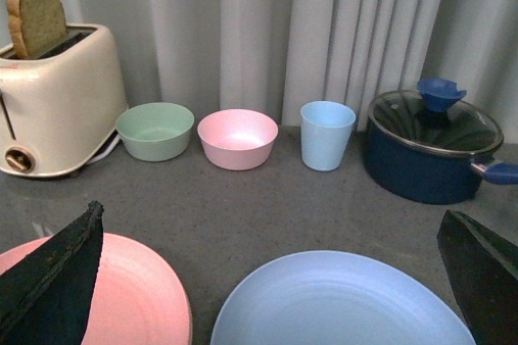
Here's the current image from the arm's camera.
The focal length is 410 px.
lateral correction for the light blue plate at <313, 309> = right
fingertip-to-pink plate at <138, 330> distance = 31.3 centimetres
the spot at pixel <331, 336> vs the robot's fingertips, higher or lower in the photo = lower
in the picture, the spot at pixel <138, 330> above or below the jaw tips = below
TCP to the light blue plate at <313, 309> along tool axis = 17.2 centimetres
